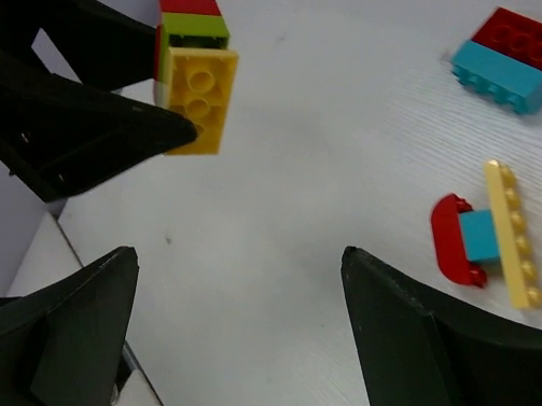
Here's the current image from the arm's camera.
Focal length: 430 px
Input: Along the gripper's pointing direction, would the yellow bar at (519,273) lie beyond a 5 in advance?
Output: no
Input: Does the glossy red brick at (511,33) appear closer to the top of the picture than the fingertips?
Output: Yes.
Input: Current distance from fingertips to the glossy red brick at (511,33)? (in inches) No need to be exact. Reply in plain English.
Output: Around 11 in to the glossy red brick at (511,33).
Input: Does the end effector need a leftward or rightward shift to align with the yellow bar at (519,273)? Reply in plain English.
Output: The answer is right.
